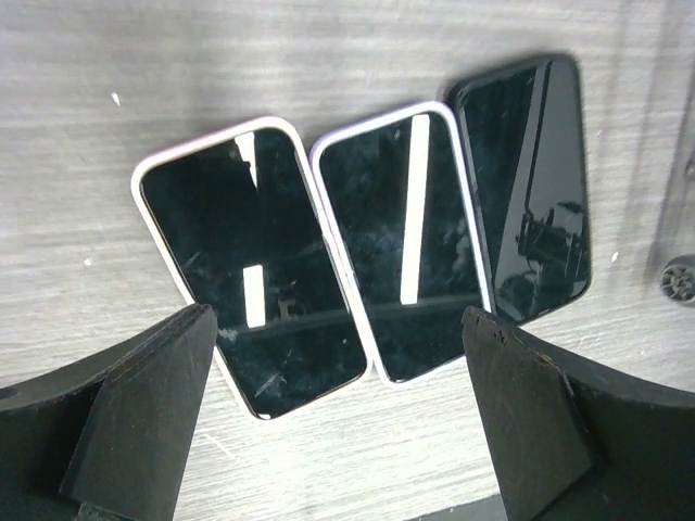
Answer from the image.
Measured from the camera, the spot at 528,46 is 8.6 in away.
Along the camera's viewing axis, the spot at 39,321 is 7.6 in out.
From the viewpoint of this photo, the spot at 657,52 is 9.6 in away.
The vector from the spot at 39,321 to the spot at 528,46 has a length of 10.8 in.
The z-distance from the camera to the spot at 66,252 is 7.3 in.
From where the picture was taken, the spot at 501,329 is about 4.5 in away.
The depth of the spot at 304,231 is 8.0 in.
